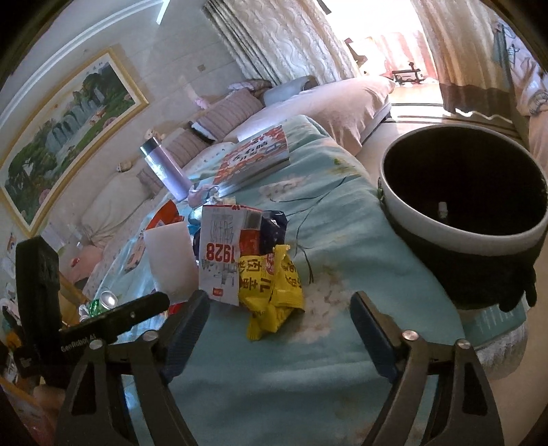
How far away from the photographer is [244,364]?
140mm

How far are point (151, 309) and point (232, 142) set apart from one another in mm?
1629

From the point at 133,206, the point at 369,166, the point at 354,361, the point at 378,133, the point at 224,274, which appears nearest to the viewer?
the point at 354,361

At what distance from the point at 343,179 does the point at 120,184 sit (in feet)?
6.920

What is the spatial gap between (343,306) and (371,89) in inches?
59.66

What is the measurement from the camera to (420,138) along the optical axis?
0.656 feet

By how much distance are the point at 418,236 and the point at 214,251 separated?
168 millimetres

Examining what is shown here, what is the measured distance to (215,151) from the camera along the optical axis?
1.511m

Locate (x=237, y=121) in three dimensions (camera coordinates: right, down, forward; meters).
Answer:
(-0.393, -1.110, 1.829)

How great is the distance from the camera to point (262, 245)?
189 millimetres

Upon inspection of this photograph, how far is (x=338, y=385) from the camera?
0.098 metres

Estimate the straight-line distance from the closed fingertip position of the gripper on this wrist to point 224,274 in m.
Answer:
0.066

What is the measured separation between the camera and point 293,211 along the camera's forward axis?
0.252 meters

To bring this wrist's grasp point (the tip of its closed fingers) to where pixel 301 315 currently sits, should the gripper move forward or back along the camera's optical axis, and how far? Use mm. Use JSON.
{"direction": "forward", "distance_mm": 23}

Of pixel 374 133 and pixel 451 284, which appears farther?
pixel 374 133

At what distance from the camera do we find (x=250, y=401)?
113mm

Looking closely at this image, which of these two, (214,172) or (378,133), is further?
(378,133)

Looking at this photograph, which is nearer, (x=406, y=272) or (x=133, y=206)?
(x=406, y=272)

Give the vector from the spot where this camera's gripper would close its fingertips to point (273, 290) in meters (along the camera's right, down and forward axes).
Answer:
(-0.004, 0.000, 0.008)

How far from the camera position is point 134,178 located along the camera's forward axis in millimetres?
1630

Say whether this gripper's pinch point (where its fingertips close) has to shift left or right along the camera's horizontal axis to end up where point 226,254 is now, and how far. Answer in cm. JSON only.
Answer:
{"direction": "left", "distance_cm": 4.5}

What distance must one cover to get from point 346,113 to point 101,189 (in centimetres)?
223.6

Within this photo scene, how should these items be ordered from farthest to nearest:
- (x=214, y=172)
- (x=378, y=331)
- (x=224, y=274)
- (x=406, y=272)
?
(x=214, y=172)
(x=224, y=274)
(x=406, y=272)
(x=378, y=331)

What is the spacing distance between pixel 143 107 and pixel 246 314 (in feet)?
8.063

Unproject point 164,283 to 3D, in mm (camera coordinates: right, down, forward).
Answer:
(-110, 47, 180)

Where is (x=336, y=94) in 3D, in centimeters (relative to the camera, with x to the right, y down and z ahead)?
(36.1, -86.8, 105.8)

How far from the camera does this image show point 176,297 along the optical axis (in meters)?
0.180
